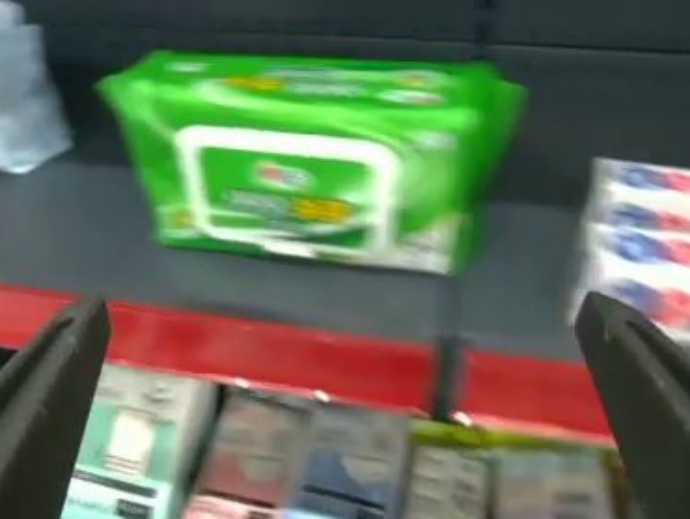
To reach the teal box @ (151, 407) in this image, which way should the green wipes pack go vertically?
down
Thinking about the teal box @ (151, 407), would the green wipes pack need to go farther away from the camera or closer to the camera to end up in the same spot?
farther
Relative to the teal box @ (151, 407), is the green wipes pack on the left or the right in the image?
right
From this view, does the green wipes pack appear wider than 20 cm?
no
